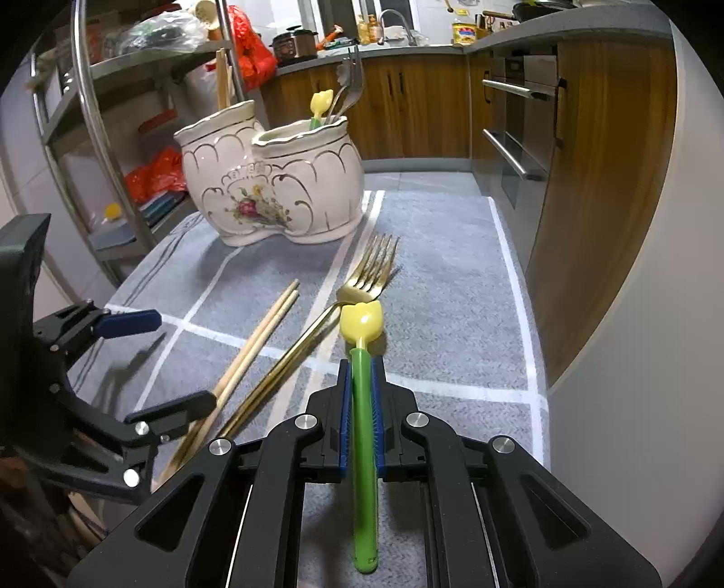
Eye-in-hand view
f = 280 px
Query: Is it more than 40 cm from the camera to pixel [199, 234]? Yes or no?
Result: No.
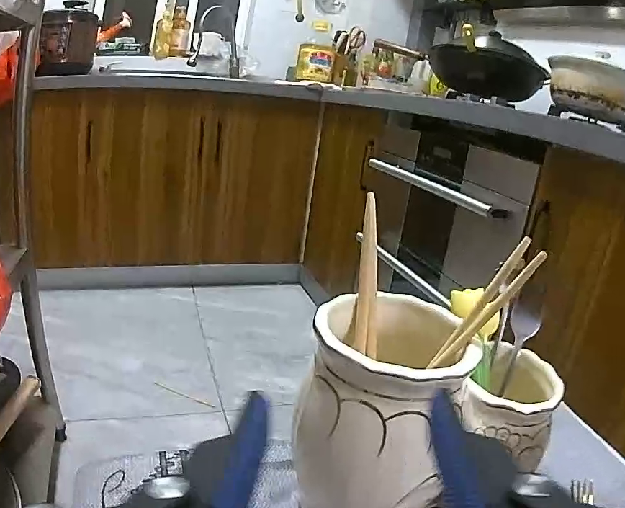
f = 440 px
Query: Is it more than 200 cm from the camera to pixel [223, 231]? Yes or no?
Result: No.
